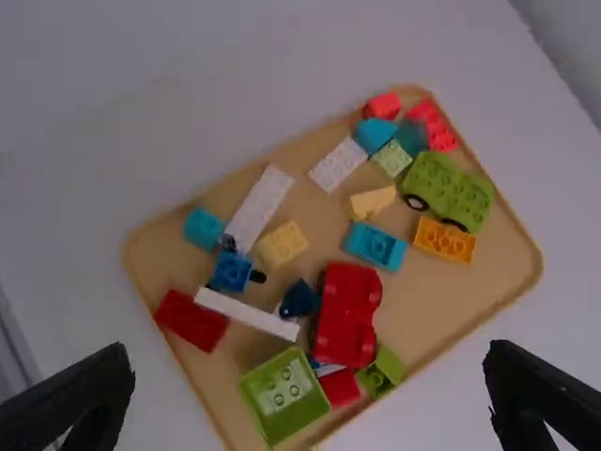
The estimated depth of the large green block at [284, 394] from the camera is 336 millimetres.
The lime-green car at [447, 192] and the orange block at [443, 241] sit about 53 millimetres from each other.
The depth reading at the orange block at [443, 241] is 379 millimetres.
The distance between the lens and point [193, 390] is 342 millimetres.
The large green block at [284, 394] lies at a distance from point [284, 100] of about 308 millimetres.
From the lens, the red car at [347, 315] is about 348 millimetres away.
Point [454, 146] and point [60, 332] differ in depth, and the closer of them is point [60, 332].
